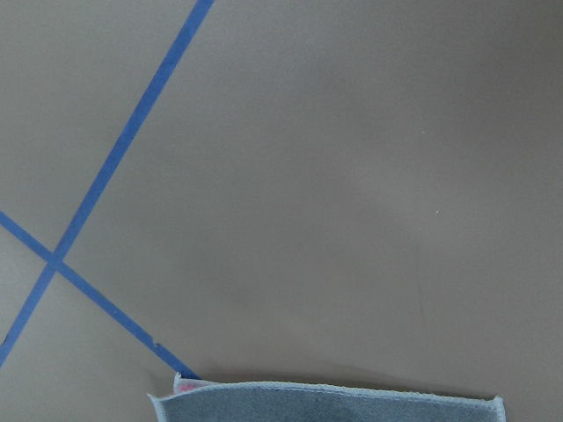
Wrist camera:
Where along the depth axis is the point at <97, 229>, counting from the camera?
~31.3 centimeters
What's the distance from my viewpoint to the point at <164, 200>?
~29.6 centimeters
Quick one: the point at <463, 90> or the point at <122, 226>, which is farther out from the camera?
the point at <122, 226>
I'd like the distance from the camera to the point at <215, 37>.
~27.0 centimeters
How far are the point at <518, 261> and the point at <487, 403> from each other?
~9.8 centimeters
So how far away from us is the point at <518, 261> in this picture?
~25.1 centimeters
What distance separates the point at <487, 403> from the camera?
~26.7 centimeters
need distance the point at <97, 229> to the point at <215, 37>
~16.8 centimeters
